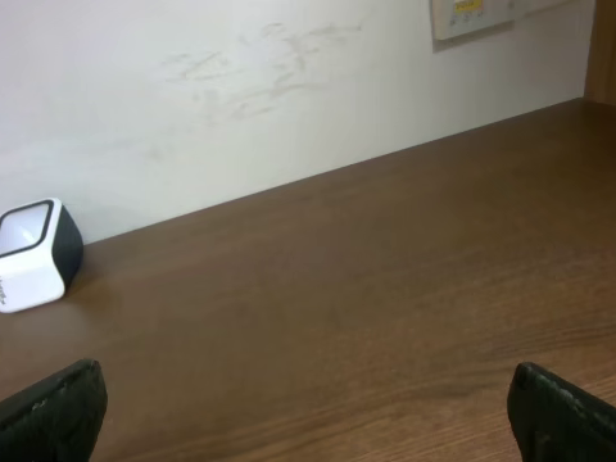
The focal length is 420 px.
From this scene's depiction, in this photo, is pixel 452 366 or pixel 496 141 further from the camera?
pixel 496 141

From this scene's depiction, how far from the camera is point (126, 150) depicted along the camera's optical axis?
562 mm

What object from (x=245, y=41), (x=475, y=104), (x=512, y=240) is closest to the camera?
(x=512, y=240)

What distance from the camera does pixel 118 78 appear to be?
20.35 inches

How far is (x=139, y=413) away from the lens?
31.5 cm

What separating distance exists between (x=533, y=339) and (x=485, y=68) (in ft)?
1.473

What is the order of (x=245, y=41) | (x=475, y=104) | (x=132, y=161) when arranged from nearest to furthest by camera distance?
(x=245, y=41)
(x=132, y=161)
(x=475, y=104)

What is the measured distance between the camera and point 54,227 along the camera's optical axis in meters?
0.496

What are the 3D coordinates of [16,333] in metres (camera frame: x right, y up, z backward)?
(-0.320, -0.112, -0.451)

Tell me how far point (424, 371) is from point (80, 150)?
508 millimetres

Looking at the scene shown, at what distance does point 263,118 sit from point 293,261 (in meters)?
0.233

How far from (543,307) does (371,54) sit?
39.7cm

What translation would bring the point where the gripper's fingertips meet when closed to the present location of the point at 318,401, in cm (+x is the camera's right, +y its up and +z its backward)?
(0.8, -8.3, -19.2)

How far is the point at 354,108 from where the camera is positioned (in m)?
0.592

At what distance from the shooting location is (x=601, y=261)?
0.339 meters

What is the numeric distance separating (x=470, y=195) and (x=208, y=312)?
0.315m

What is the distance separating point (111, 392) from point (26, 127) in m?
0.377

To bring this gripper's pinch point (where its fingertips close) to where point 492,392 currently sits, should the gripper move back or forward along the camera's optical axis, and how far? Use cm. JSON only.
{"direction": "forward", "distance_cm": 16.8}

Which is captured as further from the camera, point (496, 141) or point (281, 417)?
point (496, 141)

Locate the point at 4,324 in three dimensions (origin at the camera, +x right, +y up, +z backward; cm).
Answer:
(-34.9, -10.7, -47.2)

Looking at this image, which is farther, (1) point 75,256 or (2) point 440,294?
(1) point 75,256

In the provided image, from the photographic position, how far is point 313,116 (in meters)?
0.587

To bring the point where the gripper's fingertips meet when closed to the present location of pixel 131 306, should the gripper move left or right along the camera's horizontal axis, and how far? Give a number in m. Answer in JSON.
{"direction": "left", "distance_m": 0.188}

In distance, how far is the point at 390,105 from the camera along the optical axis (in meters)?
0.600

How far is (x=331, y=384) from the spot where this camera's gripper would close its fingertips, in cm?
21.5

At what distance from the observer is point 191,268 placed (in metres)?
0.481

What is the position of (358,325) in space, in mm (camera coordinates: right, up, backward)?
(41, -77, -340)
